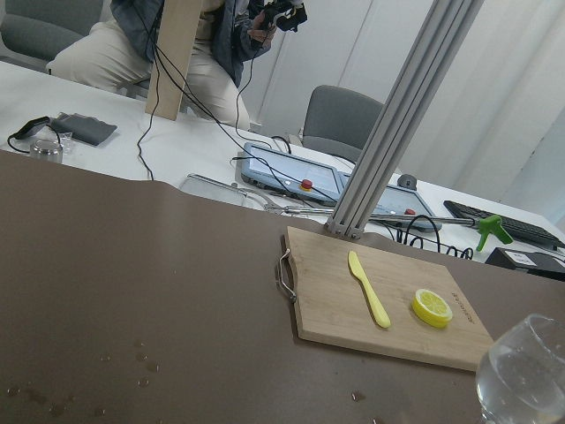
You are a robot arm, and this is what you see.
Question: Need the farther of the spot at pixel (136, 394) and the spot at pixel (339, 389) from the camera.
Answer: spot at pixel (339, 389)

Question: Depth to the spot at pixel (293, 99), please. (Unit: mm) A rough figure will do. Digits only.
Answer: 2620

Question: Please give distance of the spot at pixel (92, 95) from the spot at pixel (497, 77). (Unit: mm) A rough figure will do. Digits only.
Answer: 2407

Question: Quick one: depth of the spot at pixel (92, 95) (mm)? A rough figure will do. Digits only.
Answer: 1211

Question: Depth-wise, which is further back, the spot at pixel (516, 368) or the spot at pixel (497, 77)?
Answer: spot at pixel (497, 77)

Question: Is the spot at pixel (20, 334) more distant from the camera than 200 mm? True or false?
Answer: true

